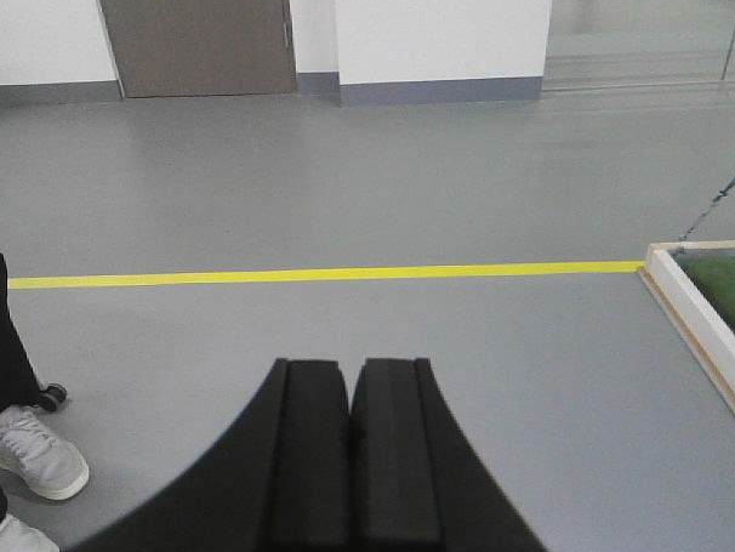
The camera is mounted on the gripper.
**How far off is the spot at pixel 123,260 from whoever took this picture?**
1.81 m

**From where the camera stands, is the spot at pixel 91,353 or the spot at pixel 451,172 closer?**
the spot at pixel 91,353

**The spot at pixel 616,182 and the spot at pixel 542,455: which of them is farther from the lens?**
the spot at pixel 616,182

